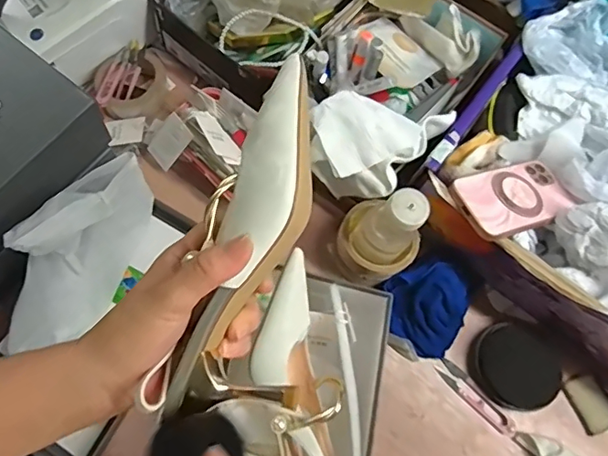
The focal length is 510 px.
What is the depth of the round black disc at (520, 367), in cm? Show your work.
Edges: (467, 367), (562, 367)
True size ≈ 11.0 cm
Size in pixels = 562 − 467 = 95 px
Depth = focal length × true size / size in pixels = 510 × 11.0 / 95 = 59.1 cm
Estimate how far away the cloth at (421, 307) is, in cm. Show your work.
Edges: (432, 256), (432, 359)
True size ≈ 12.4 cm
Size in pixels = 359 − 256 = 103 px
Depth = focal length × true size / size in pixels = 510 × 12.4 / 103 = 61.4 cm
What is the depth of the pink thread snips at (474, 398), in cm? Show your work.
Edges: (437, 361), (512, 436)
True size ≈ 12.4 cm
Size in pixels = √((512 − 437)² + (436 − 361)²) = 106 px
Depth = focal length × true size / size in pixels = 510 × 12.4 / 106 = 59.7 cm
